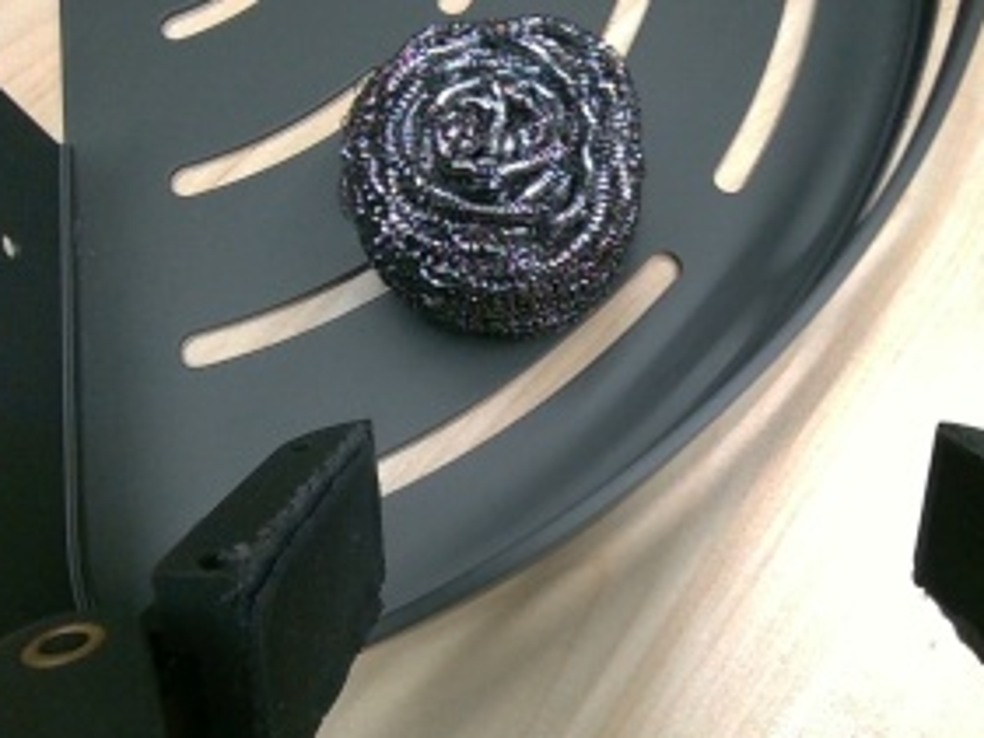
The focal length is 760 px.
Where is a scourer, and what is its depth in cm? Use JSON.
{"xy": [495, 169], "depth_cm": 13.0}
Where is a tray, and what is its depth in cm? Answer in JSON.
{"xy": [124, 264], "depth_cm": 16.7}
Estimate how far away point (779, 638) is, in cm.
15.6
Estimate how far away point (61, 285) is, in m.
0.16
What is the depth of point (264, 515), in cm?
7.3
